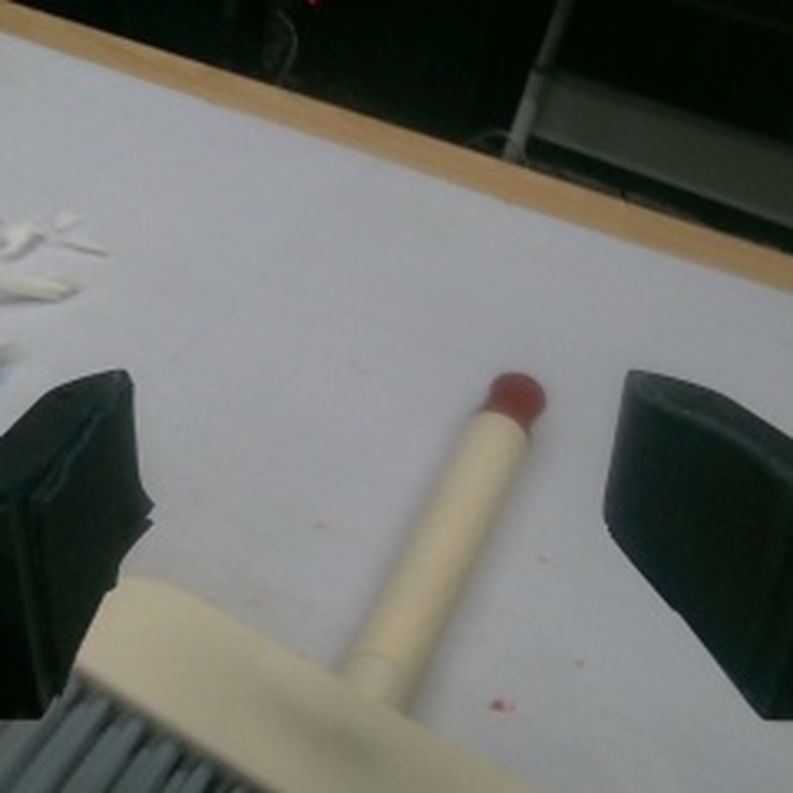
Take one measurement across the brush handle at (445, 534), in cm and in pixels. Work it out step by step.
Actual span ≈ 2.0 cm
Endpoints: (420, 522), (477, 550)
Apparent span = √((477 − 420)² + (550 − 522)²) = 64 px
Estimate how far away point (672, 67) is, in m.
1.422
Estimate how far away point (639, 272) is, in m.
0.384
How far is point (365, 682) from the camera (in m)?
0.190
